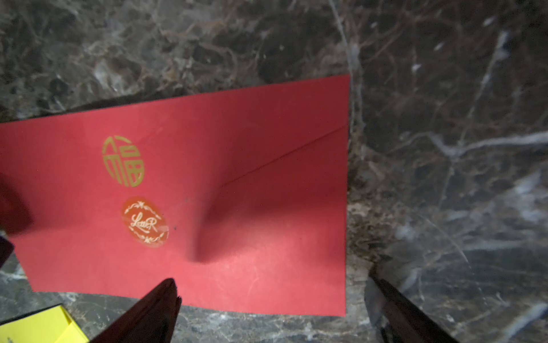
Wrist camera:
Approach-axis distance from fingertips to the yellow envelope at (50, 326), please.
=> 2.2 cm
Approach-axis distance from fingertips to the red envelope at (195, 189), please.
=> 2.1 cm
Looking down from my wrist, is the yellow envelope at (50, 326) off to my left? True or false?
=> true
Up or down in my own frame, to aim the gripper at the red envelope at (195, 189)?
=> up
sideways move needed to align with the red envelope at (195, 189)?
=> 3.9 cm to the left
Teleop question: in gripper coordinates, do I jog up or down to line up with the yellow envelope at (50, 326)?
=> down
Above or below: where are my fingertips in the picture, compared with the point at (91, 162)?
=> below
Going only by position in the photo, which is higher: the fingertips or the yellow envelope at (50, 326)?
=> the fingertips
